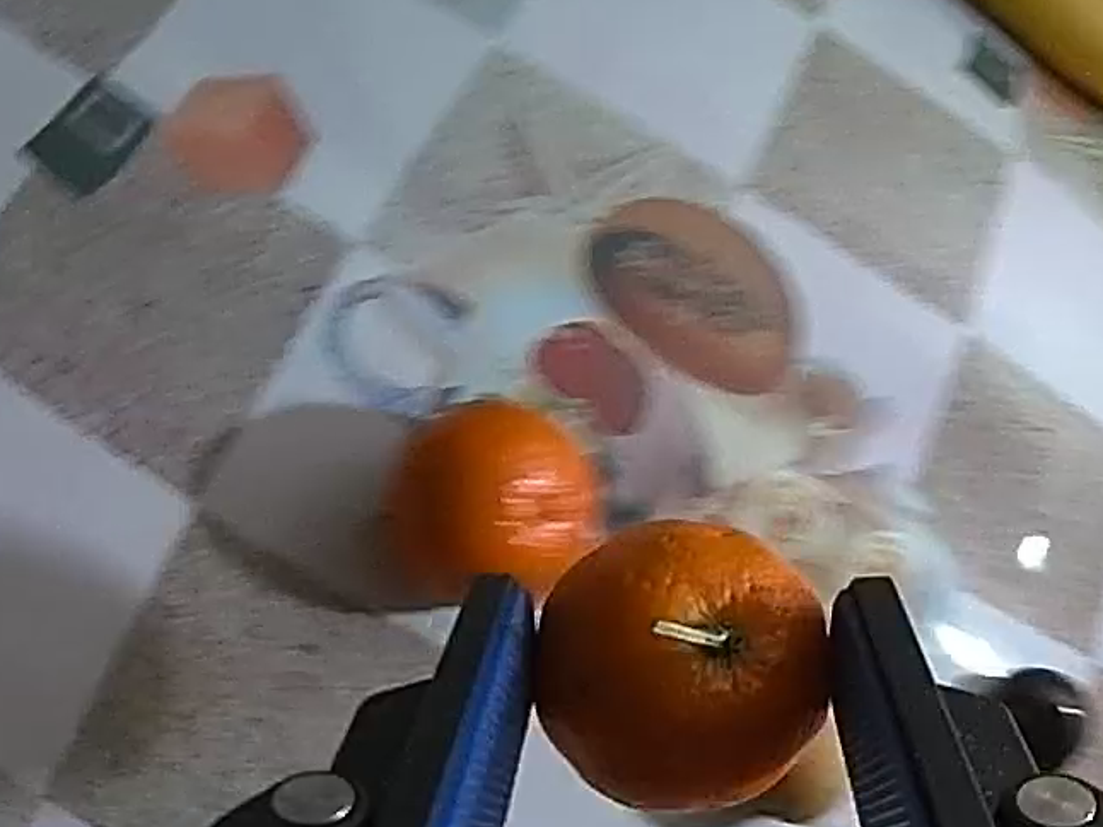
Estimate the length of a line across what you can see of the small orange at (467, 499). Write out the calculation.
Actual span ≈ 3.7 cm
Edges: (384, 503), (599, 494)
Span in pixels = sqrt((599 - 384)^2 + (503 - 494)^2) = 215 px
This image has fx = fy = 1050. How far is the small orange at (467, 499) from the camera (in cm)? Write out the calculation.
Distance from the camera = focal length * actual span / span in pixels = 1050 * 3.7 / 215 = 18.1 cm
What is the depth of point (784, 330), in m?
0.238
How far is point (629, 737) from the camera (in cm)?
10.4
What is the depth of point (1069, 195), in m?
0.293
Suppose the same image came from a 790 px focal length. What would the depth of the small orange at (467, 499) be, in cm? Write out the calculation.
Distance from the camera = focal length * actual span / span in pixels = 790 * 3.7 / 215 = 13.6 cm
